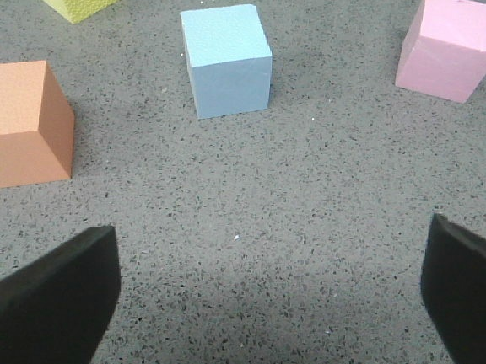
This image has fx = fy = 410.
[request] What's the range from the camera to the blue block near (226,61)?
[reply] 0.295 m
[request] With the gripper opened to 0.027 m, will the blue block near (226,61) fit between the fingers?
[reply] Nope
